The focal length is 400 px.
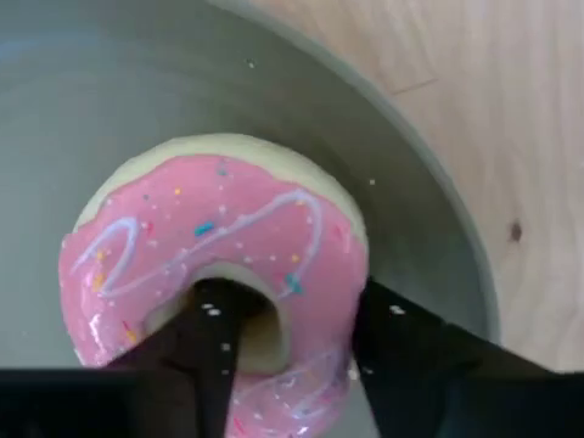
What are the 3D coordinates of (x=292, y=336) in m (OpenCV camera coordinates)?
(0.000, 0.027, 0.090)

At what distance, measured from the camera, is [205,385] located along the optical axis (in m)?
0.062

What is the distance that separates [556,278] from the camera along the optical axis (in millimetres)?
119

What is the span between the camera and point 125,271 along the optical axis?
85 millimetres

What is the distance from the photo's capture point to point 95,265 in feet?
0.280

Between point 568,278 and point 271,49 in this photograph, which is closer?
point 271,49

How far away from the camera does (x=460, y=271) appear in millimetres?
118

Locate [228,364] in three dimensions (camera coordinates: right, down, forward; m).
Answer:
(-0.014, 0.030, 0.081)

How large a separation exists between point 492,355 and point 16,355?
0.146 metres

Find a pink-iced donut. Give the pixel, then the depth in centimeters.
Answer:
(217, 243), 8.3 centimeters

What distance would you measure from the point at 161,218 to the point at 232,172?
1.8cm

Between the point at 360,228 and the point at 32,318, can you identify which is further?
the point at 32,318

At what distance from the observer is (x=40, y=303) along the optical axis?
0.402 ft

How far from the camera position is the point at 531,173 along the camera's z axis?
108 mm

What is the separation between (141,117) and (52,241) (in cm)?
5.0

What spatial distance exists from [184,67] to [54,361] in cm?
11.0

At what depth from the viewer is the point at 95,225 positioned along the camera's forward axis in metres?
0.084
